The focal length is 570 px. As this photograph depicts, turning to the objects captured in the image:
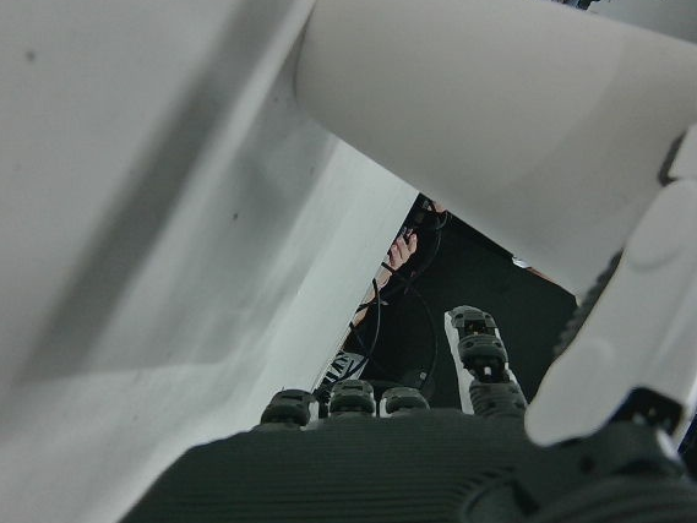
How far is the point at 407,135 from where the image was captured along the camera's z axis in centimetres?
13.6

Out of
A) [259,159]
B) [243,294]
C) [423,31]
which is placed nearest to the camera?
[423,31]

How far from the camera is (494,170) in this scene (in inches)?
4.90

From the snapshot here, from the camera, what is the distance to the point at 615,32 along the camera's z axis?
0.118 metres

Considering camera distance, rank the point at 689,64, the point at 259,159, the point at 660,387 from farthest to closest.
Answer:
1. the point at 259,159
2. the point at 689,64
3. the point at 660,387

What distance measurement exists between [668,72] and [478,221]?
50 millimetres

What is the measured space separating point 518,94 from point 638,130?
0.025 metres

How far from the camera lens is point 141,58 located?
0.091 metres

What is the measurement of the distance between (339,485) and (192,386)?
0.121m

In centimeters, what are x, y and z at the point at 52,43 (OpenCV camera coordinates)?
(-3.8, -2.8, 7.5)

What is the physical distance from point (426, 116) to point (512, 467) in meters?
0.080

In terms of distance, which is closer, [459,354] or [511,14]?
[511,14]

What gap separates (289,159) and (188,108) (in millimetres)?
62

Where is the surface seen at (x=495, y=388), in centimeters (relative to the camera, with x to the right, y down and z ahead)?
(4.8, 4.1, 18.3)

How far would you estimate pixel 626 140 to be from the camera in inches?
4.25

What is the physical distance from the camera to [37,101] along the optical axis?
0.077 m

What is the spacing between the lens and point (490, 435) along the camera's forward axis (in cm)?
8.8

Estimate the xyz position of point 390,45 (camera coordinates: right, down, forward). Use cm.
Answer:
(1.0, -5.0, 13.1)

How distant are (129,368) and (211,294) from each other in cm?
3.3

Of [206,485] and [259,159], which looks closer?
[206,485]

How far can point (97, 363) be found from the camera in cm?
12.5

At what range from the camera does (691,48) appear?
4.33 inches
